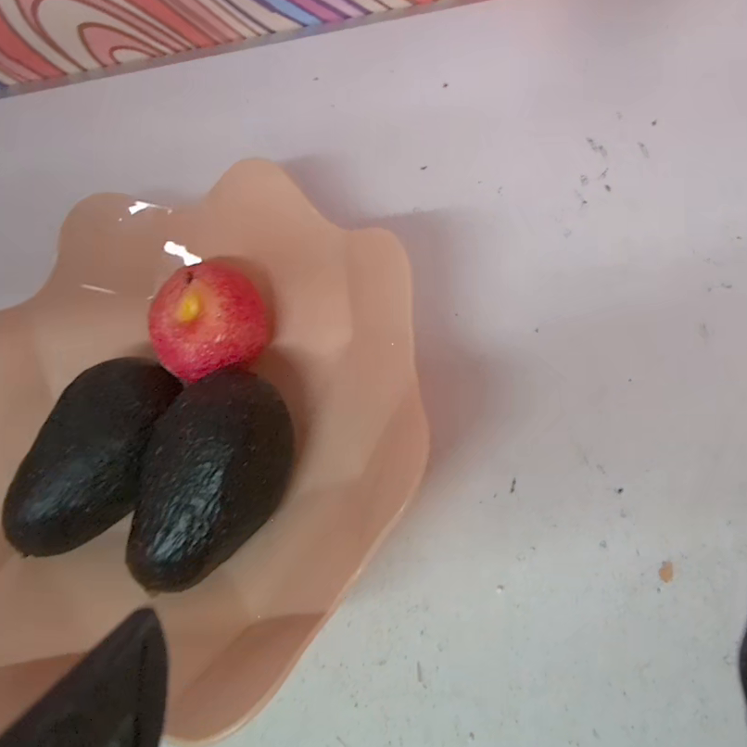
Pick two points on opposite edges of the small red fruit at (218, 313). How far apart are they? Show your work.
Real size ≈ 5.8 cm
Opposite edges: (150, 338), (264, 297)
Apparent size = sqrt((264 - 150)^2 + (338 - 297)^2) = 121 px
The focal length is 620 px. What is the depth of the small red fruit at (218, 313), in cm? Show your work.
Depth = focal length * real size / apparent size = 620 * 5.8 / 121 = 29.7 cm
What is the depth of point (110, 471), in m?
0.29
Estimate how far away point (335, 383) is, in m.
0.33
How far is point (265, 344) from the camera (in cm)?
34.4
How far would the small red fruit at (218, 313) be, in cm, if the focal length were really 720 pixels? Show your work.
Depth = focal length * real size / apparent size = 720 * 5.8 / 121 = 34.5 cm
